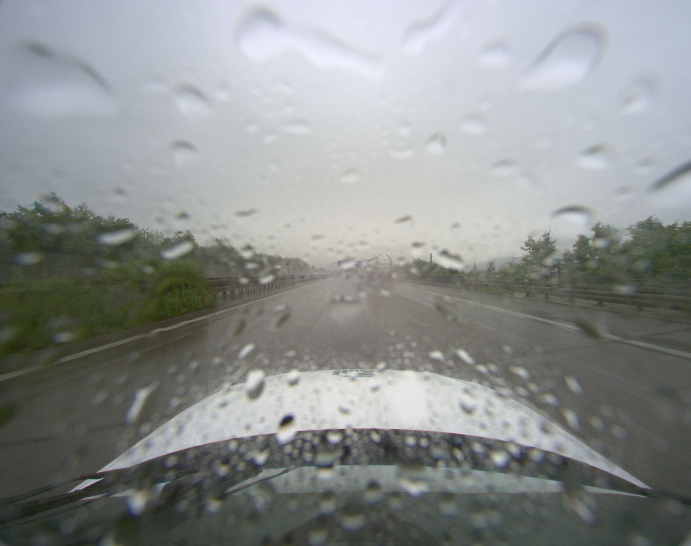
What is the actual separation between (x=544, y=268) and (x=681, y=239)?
442 inches

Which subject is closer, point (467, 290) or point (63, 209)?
point (467, 290)

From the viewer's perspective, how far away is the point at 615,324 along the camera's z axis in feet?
23.3

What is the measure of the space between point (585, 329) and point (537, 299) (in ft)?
23.0

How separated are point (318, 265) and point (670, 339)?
57.0 metres

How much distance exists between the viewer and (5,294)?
213 inches

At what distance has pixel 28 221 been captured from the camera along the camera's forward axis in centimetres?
2415

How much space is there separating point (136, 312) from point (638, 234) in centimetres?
2341

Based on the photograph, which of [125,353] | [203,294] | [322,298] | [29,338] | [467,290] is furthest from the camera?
[322,298]

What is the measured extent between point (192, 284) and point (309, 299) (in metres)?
48.7

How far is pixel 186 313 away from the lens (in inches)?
392

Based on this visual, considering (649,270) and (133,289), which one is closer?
(133,289)

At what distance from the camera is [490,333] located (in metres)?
6.23

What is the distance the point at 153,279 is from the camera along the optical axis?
31.3 ft

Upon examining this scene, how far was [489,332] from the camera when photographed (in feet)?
20.9

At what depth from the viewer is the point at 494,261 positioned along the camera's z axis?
3632cm

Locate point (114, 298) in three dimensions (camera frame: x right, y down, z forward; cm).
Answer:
(-718, 80, 786)

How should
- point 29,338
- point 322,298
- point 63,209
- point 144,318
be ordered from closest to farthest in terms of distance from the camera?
point 29,338 < point 144,318 < point 63,209 < point 322,298

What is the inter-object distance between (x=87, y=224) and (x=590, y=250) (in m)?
51.5

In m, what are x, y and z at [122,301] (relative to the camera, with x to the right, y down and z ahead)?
(-6.91, 0.90, 7.85)

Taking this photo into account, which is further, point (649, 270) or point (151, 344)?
point (649, 270)

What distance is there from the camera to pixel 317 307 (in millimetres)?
60037

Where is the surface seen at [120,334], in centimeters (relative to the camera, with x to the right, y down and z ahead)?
(-615, 166, 692)
